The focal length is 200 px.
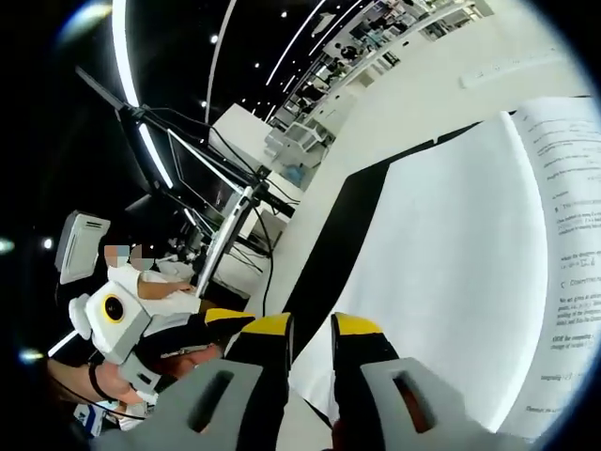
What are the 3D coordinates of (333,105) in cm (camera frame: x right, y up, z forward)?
(32.8, 159.4, 217.2)

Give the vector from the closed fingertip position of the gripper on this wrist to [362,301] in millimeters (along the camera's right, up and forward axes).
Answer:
(45, -3, 42)

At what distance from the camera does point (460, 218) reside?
0.119 meters

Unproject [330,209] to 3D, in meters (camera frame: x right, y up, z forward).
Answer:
(0.038, 0.036, 0.339)

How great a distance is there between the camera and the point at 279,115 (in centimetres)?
445.3

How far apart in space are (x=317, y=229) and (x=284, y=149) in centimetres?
353.2

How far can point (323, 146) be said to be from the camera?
2936 mm

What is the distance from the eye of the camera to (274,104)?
4.515 m

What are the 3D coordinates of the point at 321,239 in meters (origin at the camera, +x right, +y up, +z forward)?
(0.021, -0.014, 0.307)

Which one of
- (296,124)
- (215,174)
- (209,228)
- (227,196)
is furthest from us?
(296,124)

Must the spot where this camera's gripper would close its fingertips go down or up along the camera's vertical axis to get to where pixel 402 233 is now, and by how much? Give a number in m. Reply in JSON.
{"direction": "up", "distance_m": 0.058}

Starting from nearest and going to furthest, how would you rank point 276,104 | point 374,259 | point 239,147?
point 374,259 < point 239,147 < point 276,104

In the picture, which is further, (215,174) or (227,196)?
(227,196)

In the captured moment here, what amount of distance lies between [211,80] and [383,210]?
3846 mm

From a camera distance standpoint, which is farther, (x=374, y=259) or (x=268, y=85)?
(x=268, y=85)

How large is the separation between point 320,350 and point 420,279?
0.379 feet

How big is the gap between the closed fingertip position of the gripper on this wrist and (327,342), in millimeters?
65

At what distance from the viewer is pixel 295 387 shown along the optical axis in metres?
0.157

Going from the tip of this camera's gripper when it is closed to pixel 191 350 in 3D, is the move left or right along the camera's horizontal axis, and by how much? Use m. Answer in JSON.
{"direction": "left", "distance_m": 0.127}

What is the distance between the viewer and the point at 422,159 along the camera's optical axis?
0.195 meters

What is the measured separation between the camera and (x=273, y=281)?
371 mm

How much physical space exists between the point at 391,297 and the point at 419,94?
0.388m

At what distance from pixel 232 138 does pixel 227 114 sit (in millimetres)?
785

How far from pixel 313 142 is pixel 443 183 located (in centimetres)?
305.3

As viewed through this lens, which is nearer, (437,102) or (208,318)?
(208,318)

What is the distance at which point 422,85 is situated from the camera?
0.289 metres

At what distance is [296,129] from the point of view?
111.89 inches
